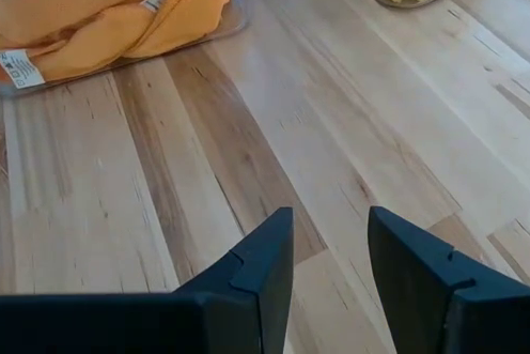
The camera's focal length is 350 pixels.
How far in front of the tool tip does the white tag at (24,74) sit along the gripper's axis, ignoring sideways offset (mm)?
184

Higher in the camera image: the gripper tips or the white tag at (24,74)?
the white tag at (24,74)

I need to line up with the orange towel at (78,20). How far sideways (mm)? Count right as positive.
-184

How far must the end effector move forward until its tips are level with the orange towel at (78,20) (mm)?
188

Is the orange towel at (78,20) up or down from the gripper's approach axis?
up

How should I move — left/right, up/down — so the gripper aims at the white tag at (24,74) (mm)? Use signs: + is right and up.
-234, 25

